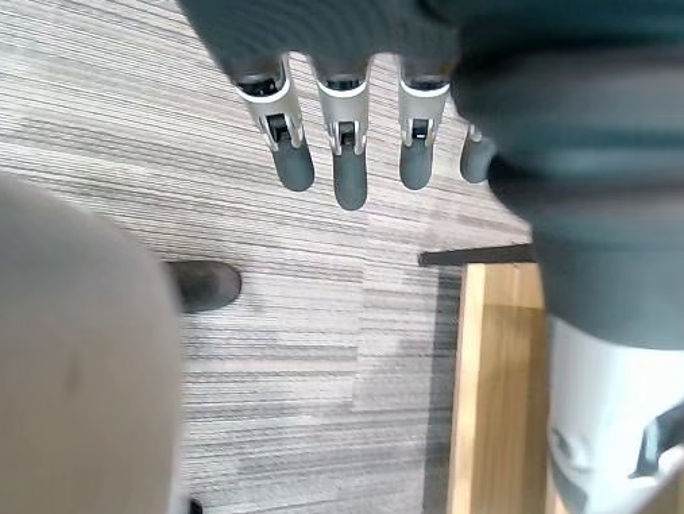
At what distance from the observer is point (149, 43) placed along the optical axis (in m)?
0.53

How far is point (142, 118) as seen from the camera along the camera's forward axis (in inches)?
20.53

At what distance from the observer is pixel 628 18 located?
41 millimetres

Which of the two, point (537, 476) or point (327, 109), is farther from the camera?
point (537, 476)

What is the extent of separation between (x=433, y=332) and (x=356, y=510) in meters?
0.30

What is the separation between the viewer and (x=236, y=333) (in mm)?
563

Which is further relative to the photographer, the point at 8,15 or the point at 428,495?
the point at 428,495

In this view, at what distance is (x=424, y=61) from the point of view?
0.08 meters

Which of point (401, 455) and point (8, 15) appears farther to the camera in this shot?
point (401, 455)

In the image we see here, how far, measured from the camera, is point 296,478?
23.22 inches

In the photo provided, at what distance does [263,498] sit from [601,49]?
0.65 meters

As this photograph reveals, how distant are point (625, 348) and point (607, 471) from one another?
2.7 cm

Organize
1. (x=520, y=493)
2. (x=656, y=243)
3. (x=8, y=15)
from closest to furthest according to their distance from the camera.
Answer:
(x=656, y=243), (x=8, y=15), (x=520, y=493)

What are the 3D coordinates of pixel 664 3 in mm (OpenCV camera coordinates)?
(32, -25, 39)

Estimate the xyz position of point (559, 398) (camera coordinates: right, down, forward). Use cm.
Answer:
(3.9, 2.5, 7.1)

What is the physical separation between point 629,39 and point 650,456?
0.07 meters

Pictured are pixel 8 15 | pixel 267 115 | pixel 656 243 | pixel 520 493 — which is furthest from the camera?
pixel 520 493

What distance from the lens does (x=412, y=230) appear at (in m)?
0.67

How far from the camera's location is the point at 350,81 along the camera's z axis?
10.5 cm

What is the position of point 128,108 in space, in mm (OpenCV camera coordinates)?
(-258, -180, 517)

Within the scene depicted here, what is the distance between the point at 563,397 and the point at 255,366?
1.776ft

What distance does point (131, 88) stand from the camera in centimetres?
51.7

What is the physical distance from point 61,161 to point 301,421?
1.477ft
